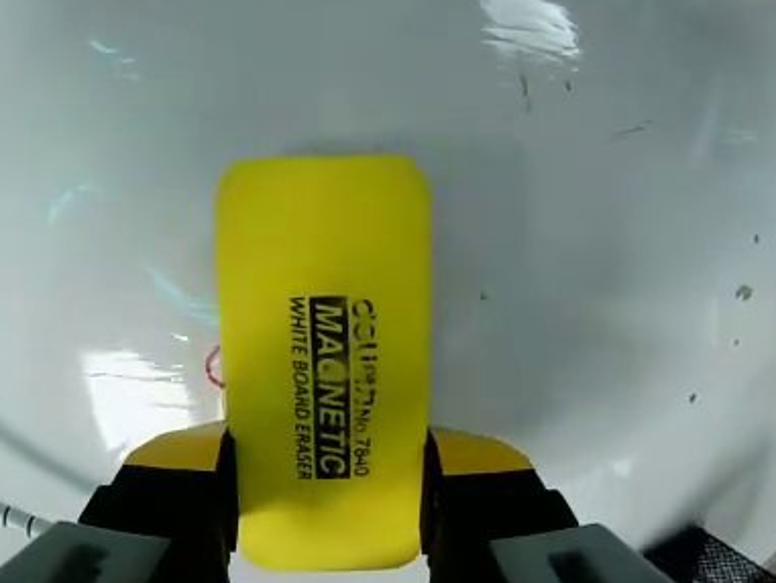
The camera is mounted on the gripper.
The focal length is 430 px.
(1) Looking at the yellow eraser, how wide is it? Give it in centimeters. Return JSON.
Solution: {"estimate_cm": 4.4}
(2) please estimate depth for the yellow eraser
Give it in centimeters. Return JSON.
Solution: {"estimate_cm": 9.0}
